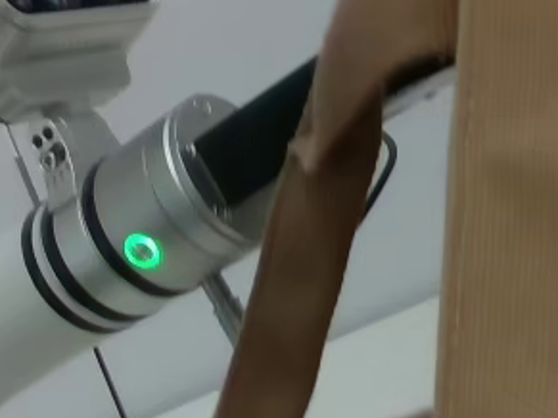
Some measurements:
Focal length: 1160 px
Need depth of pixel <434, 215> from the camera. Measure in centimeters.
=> 95.2 centimeters
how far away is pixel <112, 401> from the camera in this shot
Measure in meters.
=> 0.869 meters
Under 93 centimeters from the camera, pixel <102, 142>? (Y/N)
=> Y
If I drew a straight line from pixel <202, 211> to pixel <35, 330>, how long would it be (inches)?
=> 3.8 inches
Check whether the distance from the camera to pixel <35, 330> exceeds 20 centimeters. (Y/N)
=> Y
